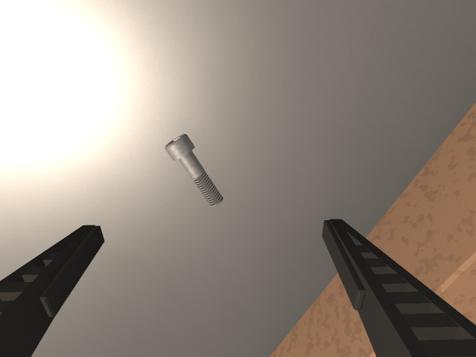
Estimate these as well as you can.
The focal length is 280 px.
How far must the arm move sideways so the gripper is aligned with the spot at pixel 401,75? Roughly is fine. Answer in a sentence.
The sideways correction needed to align the end effector with the spot at pixel 401,75 is 0.06 meters to the right.
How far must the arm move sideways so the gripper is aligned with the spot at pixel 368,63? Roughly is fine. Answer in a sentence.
The sideways correction needed to align the end effector with the spot at pixel 368,63 is 0.05 meters to the right.
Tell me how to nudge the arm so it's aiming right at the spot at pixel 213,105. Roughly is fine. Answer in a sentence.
The gripper is lined up with the spot at pixel 213,105 once it moves 0.00 meters to the right and 0.04 meters up.
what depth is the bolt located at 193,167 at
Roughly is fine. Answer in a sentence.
The depth of the bolt located at 193,167 is 0.08 meters.
